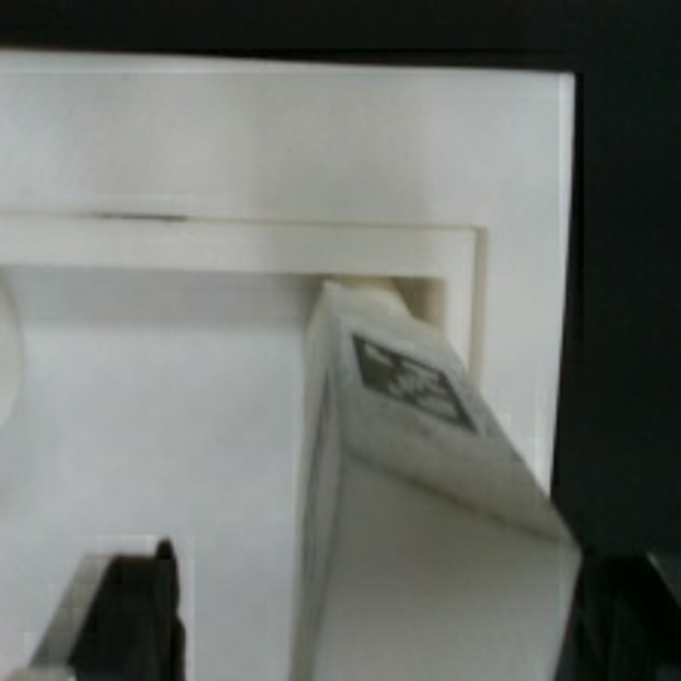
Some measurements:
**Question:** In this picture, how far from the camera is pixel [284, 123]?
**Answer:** 0.110 meters

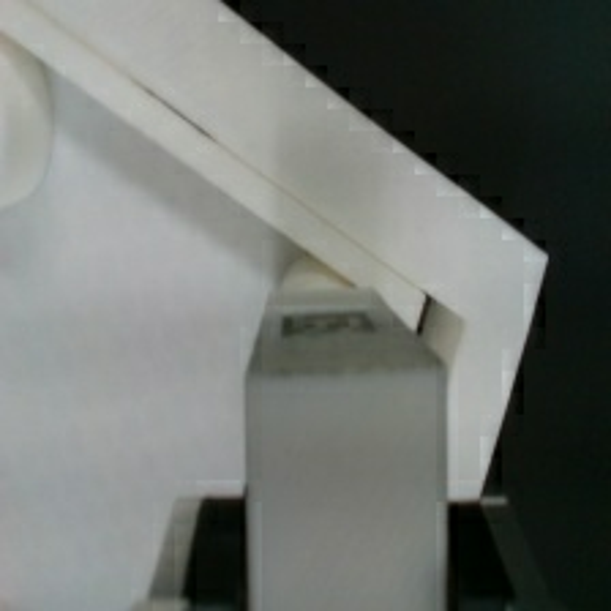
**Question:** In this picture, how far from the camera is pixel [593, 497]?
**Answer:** 0.176 meters

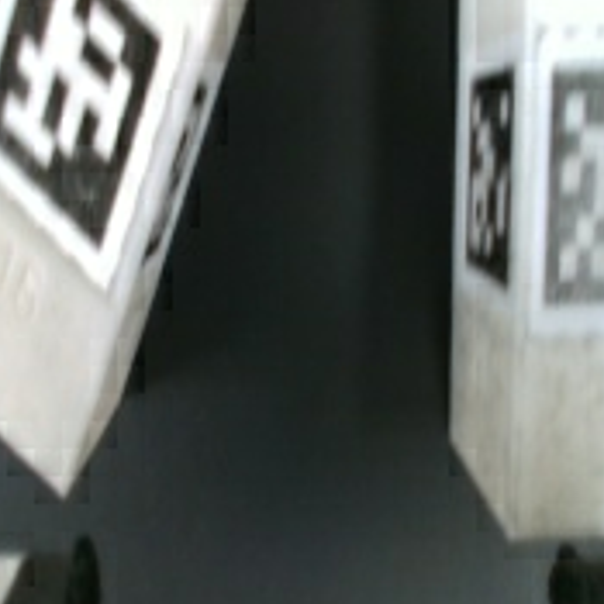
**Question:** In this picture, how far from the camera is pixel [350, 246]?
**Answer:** 0.114 meters

